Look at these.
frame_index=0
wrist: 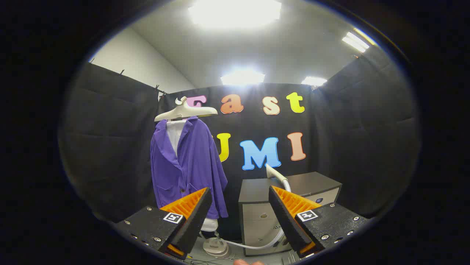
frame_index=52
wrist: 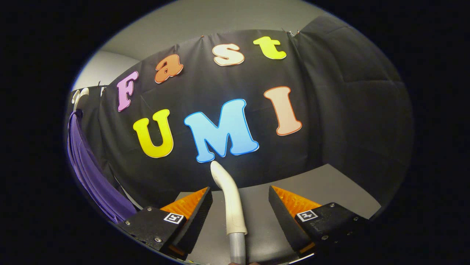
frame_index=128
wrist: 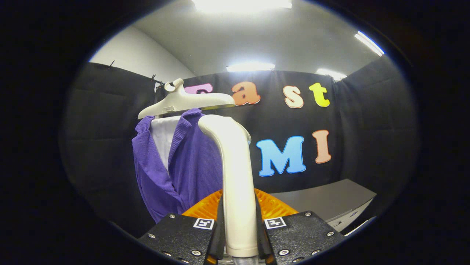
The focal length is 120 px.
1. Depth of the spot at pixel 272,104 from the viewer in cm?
87.4
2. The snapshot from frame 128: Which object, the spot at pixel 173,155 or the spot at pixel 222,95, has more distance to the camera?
spot at pixel 222,95
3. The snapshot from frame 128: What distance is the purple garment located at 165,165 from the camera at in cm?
27.1
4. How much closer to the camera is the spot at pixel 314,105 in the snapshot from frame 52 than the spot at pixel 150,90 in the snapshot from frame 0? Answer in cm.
44.2
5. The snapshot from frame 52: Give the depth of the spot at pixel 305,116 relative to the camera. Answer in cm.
61.5
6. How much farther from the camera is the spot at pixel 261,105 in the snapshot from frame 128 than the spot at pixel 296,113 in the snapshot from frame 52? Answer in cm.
27.0
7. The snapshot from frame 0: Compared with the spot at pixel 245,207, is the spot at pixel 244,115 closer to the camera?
nope
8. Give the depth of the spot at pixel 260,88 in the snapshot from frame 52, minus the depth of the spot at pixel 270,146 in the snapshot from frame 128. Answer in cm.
-24.7
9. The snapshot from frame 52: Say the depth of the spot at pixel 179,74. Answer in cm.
56.2
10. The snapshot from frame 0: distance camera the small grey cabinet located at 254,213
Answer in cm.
38.9
